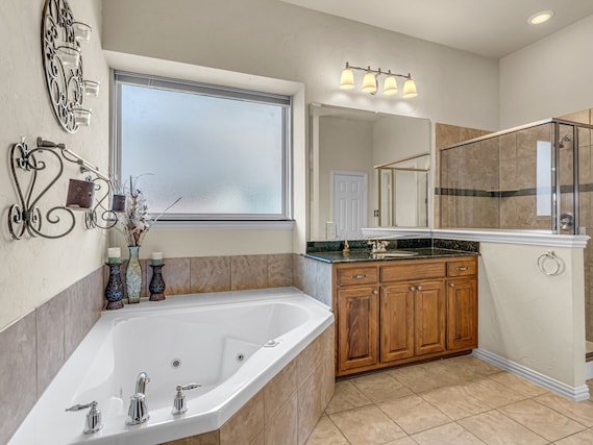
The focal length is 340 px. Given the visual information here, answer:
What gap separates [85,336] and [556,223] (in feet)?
9.89

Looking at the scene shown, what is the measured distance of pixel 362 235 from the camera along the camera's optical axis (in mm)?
2985

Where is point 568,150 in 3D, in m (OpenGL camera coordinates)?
(2.01, 0.53, -2.49)

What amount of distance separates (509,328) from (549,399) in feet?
1.71

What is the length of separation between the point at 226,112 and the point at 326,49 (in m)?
0.96

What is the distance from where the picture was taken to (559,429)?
176cm

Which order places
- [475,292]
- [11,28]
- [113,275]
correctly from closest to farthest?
1. [11,28]
2. [113,275]
3. [475,292]

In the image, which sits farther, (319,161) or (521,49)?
(521,49)

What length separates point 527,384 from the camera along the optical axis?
7.47 ft

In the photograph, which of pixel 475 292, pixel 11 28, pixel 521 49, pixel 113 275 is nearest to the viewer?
pixel 11 28

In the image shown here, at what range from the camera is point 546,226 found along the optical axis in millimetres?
2490

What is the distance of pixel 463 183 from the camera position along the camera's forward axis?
3244mm

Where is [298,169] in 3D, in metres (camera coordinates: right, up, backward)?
(0.02, 0.43, -2.82)

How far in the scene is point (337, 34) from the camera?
9.31ft

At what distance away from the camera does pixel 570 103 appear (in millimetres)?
2931

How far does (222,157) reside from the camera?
2781mm

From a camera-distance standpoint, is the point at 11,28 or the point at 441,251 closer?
the point at 11,28

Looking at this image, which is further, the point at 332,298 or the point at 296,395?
the point at 332,298

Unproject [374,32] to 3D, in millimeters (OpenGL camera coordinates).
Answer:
(685, 1656, -2991)

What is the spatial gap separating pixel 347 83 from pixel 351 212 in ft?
3.44

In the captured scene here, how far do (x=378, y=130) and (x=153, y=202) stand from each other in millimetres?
1942

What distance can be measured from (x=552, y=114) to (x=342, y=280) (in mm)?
2577

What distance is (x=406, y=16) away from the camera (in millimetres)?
2821
